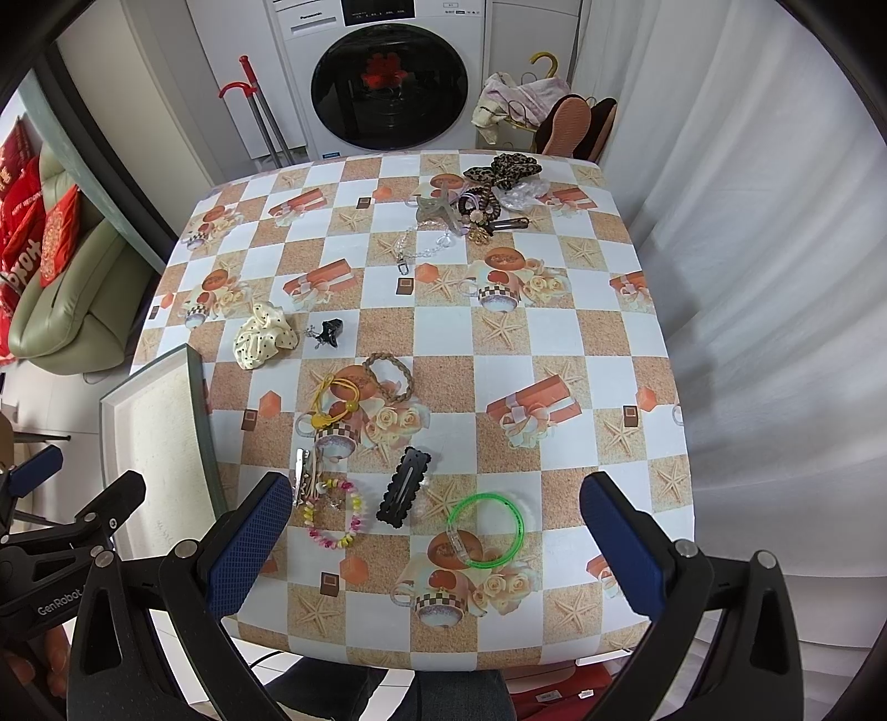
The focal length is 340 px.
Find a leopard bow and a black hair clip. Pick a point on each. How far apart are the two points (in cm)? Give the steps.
Leopard bow: pixel (502, 166), depth ≈ 44.0 cm
Black hair clip: pixel (404, 486), depth ≈ 32.7 cm
Gap across the image ≈ 45.0 cm
Depth gap = 44.0 − 32.7 = 11.3 cm
Distance = √(gap across the image² + depth gap²) = √(45.0² + 11.3²) = 46.4 cm
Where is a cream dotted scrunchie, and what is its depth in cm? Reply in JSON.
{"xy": [263, 334], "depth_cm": 37.5}
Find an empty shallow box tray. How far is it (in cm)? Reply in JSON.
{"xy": [149, 443], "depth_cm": 34.2}
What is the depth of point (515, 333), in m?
0.387
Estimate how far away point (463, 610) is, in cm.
28.1
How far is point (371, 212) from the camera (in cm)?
46.1
